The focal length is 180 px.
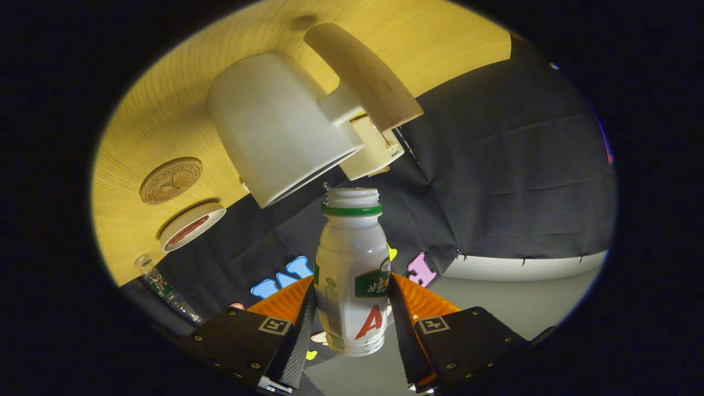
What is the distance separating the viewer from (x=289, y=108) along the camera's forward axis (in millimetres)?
78

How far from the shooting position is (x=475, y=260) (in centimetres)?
153.1

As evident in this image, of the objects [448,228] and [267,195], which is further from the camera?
[448,228]

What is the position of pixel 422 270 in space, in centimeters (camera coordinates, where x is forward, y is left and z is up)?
(117.3, -48.6, -54.5)

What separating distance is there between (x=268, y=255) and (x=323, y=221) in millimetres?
322

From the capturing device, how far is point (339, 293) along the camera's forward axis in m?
0.098

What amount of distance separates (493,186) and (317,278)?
1172mm

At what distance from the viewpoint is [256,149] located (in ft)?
0.264

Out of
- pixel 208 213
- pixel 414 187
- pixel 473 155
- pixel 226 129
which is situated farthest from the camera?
pixel 414 187

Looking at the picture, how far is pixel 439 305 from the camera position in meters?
0.083

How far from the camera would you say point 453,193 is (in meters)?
1.133

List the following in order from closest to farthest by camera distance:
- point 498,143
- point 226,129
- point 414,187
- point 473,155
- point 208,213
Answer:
point 226,129 → point 208,213 → point 498,143 → point 473,155 → point 414,187

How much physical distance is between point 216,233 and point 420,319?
839mm

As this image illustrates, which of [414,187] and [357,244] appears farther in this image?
[414,187]

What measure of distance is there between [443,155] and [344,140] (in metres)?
1.116

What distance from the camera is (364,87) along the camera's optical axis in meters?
0.067

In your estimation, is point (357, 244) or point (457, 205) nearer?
point (357, 244)

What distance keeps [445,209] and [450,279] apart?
1395 mm

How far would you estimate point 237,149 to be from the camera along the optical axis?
3.29 inches

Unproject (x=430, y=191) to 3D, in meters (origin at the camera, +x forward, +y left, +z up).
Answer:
(1.240, -0.545, 0.112)

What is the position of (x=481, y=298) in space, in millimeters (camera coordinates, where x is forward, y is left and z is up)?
(1490, -1525, -1307)

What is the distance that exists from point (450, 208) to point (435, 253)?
410mm

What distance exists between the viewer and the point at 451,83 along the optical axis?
24.41 inches
